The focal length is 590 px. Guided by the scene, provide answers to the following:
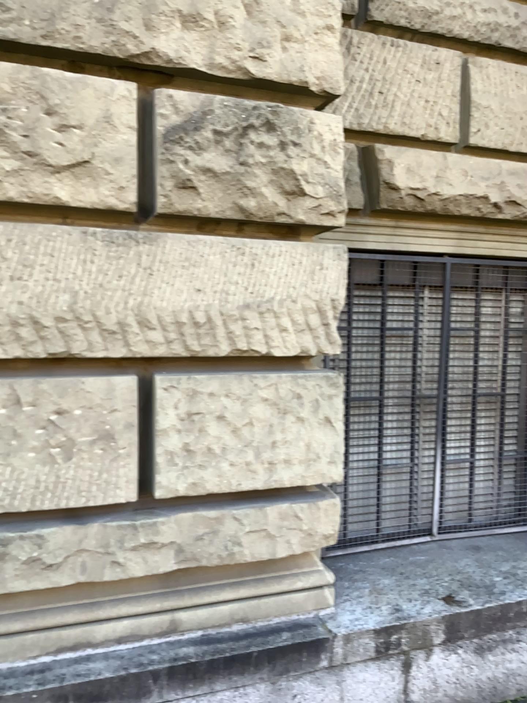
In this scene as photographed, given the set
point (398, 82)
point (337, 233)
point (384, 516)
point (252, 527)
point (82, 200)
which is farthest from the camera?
point (384, 516)

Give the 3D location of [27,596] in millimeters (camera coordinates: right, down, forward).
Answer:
(-807, 866, 2018)

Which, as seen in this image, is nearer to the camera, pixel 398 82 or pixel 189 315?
pixel 189 315

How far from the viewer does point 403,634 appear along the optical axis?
7.79 feet

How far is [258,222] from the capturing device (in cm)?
221

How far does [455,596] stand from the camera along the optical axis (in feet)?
8.40

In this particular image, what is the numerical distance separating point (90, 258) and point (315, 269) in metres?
0.83

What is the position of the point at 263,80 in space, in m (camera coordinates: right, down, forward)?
(0.00, -0.99, 2.20)

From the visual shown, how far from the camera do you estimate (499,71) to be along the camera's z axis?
301 cm

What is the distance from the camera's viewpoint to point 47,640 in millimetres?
2045

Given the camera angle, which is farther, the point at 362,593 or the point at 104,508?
the point at 362,593

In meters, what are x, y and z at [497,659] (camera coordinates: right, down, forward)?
(1.01, 1.36, 2.54)

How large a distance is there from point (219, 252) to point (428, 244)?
126 centimetres

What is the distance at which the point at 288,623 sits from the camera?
227cm

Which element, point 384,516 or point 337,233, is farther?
point 384,516

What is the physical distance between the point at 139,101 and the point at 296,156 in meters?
0.59

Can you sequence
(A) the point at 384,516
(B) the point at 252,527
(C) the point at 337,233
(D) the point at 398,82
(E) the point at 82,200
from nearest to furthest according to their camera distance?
(E) the point at 82,200 → (B) the point at 252,527 → (C) the point at 337,233 → (D) the point at 398,82 → (A) the point at 384,516

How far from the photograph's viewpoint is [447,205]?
2.87 metres

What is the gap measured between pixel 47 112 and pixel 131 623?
5.91ft

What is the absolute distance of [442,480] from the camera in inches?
128

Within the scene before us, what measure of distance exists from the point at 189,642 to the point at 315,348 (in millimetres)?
1174

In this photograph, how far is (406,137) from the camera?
2.81m

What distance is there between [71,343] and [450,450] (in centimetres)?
226
